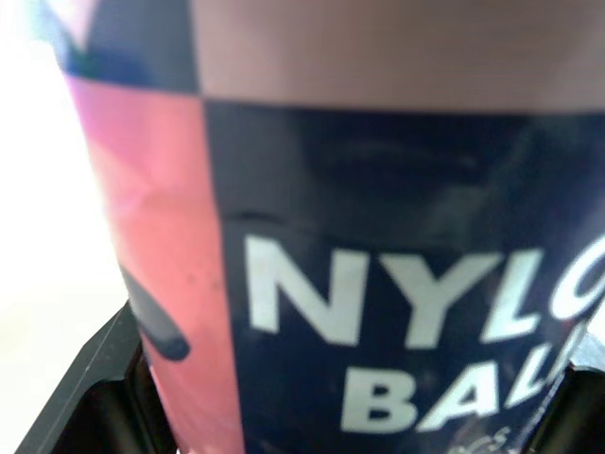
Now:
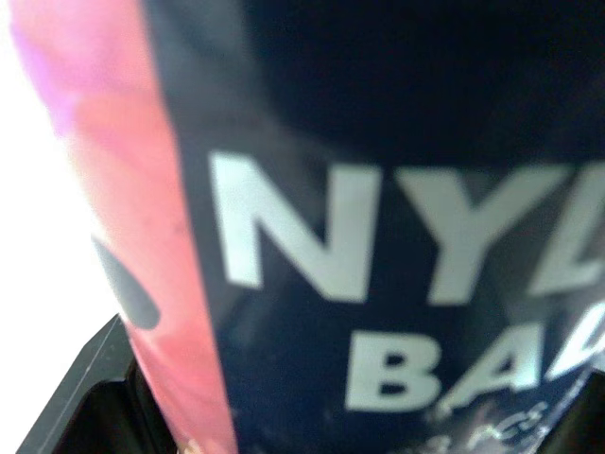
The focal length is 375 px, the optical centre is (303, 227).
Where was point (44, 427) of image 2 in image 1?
on the gripper
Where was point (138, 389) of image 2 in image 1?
on the gripper
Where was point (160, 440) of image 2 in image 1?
on the gripper
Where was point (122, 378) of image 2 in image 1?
on the gripper
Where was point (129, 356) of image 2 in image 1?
on the gripper
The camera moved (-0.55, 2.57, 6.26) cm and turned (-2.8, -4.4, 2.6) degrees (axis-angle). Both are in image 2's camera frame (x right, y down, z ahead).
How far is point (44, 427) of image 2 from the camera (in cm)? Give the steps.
In image 1: it moves with the camera, so can't triangulate
Depth ≈ 5.4 cm
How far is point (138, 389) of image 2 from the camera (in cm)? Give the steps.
In image 1: it moves with the camera, so can't triangulate
Depth ≈ 6.0 cm
